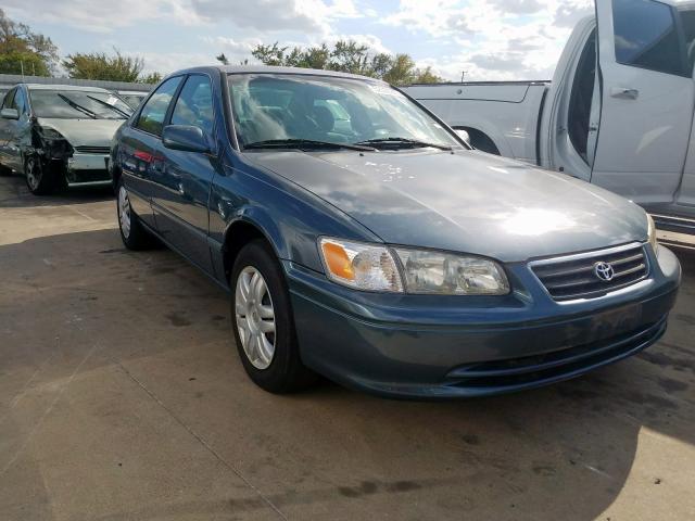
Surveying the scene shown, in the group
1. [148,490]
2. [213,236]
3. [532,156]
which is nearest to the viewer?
[148,490]

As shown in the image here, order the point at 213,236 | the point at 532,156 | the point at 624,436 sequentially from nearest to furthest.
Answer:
the point at 624,436 < the point at 213,236 < the point at 532,156

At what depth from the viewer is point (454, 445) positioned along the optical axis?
2.35m

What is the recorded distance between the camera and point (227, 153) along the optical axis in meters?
2.99

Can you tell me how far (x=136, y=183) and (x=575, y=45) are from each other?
12.6ft

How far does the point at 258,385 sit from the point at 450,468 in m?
0.98

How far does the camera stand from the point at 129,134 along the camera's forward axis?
4688mm

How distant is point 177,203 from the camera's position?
3564 millimetres

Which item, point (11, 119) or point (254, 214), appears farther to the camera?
point (11, 119)

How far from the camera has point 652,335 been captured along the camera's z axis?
2.62 m

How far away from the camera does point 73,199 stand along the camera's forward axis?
7652 mm

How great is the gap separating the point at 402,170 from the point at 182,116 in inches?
67.4

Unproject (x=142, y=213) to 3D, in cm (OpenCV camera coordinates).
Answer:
(-155, -36, 443)

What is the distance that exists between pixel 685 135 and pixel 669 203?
549 millimetres

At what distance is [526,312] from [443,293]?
0.30 metres

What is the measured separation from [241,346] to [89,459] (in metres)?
0.87

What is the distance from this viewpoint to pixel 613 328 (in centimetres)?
230

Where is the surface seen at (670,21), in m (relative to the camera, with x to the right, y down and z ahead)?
(2.62, -1.94, 4.73)

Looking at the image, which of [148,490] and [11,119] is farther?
[11,119]

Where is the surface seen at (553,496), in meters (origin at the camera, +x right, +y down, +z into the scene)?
(0.72, 0.83, 2.05)

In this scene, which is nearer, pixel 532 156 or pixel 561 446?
pixel 561 446

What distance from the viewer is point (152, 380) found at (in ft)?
9.23

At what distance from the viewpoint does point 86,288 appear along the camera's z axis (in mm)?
4121
